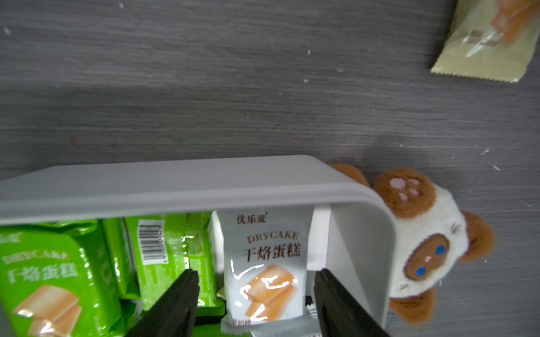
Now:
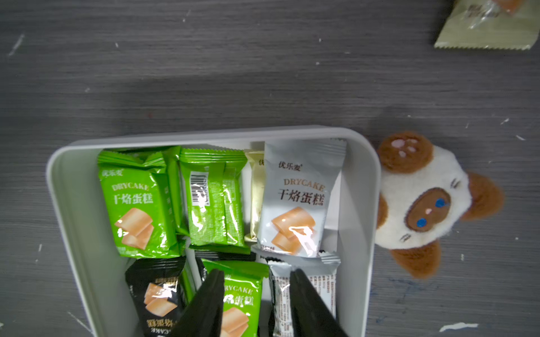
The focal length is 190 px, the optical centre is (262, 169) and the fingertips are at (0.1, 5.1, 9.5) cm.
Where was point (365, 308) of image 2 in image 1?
out of view
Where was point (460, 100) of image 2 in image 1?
[449, 129]
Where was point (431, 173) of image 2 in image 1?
[432, 219]
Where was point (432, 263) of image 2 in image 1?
[427, 310]
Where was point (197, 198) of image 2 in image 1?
[149, 255]
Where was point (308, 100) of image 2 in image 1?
[293, 125]
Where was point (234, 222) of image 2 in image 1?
[202, 281]
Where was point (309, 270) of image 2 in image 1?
[297, 331]
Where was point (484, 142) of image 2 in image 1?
[466, 172]
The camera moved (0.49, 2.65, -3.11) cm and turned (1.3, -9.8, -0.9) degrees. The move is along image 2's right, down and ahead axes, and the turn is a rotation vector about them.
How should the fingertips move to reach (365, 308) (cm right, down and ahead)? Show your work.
In image 1: out of view, so can't triangulate
Depth by eye ≈ 12.1 cm
Right of the camera ≈ 6.6 cm
Down from the camera ≈ 8.3 cm
Offset = (right, down, depth) - fingertips = (6.6, 8.3, 12.1) - (0.1, 5.1, 9.5) = (6.5, 3.2, 2.6) cm
Would closing now pinch that exact spot? no
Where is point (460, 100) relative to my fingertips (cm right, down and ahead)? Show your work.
In image 1: (449, 129)
Lens distortion: small
Without the rotation = (449, 129) rotated by (-1.3, 9.8, 0.9) degrees = (526, 129)
Parallax in x = 526 - 460 = 66 px
Pixels from centre = 526 - 262 = 264 px
Depth = (focal length * move right - pixels from centre * move ahead) / parallax = (190 * 0.49 - 264 * (-3.11)) / 66 = (93.1 - (-821.04)) / 66 = 914.14 / 66 = 13.9 cm
Right of the camera ≈ 14.5 cm
Down from the camera ≈ -4.7 cm
Offset = (right, down, depth) - fingertips = (14.5, -4.7, 13.9) - (0.1, 5.1, 9.5) = (14.4, -9.8, 4.4) cm
Would closing now pinch that exact spot? no
